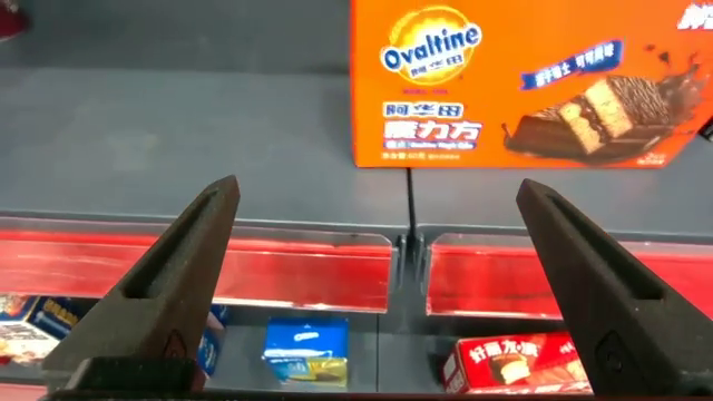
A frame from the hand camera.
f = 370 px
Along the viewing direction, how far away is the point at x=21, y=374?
Roughly 0.522 metres

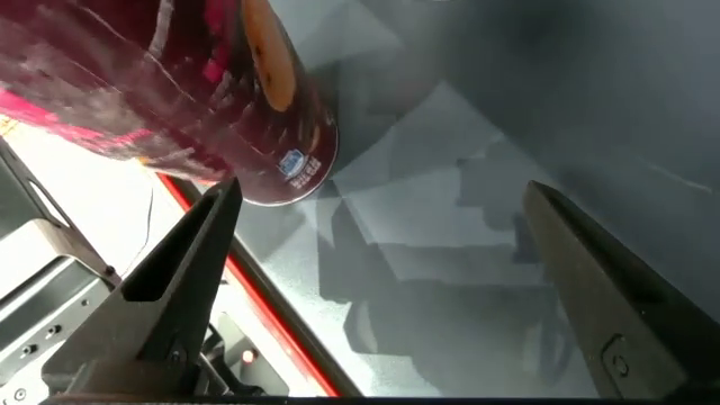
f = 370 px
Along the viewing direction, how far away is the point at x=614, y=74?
Roughly 0.203 metres

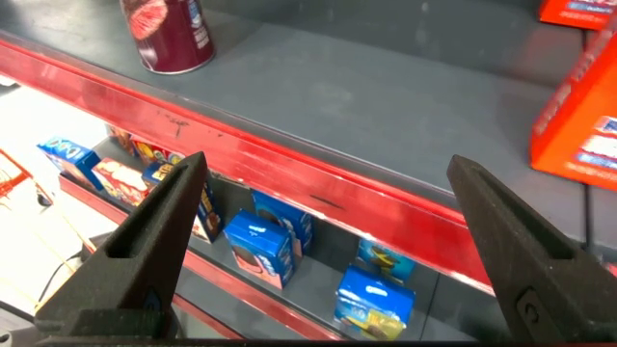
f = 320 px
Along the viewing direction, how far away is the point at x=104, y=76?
Roughly 0.284 metres

